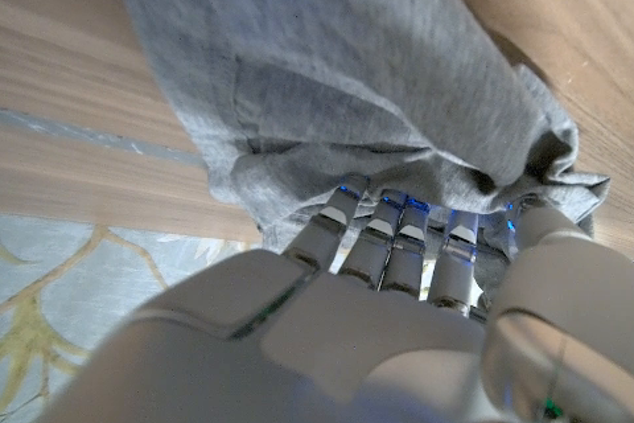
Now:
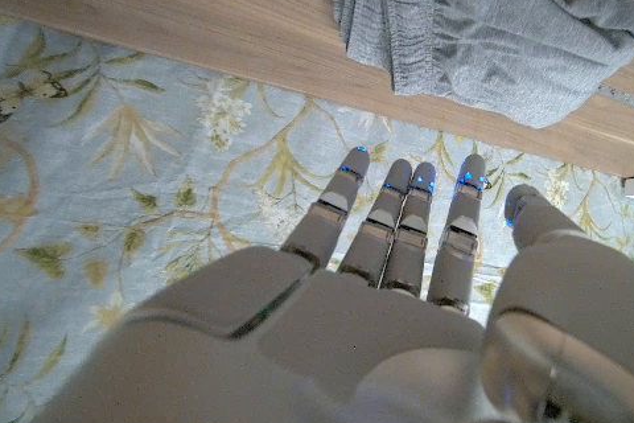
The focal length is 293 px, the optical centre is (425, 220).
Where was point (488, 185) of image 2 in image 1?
hidden
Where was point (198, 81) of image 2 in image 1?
out of view
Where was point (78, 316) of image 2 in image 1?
out of view
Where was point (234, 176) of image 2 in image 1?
out of view
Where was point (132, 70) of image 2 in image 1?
out of view
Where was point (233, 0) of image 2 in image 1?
out of view
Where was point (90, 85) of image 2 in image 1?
out of view
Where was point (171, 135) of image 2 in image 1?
out of view
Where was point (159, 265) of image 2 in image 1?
out of view
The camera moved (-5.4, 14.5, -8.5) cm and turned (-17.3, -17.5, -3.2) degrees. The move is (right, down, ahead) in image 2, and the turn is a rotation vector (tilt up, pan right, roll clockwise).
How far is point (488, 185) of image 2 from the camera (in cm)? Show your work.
In image 1: hidden, so can't triangulate
Estimated depth: about 62.3 cm
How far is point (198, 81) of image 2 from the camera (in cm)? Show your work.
In image 1: out of view, so can't triangulate
Estimated depth: about 45.0 cm
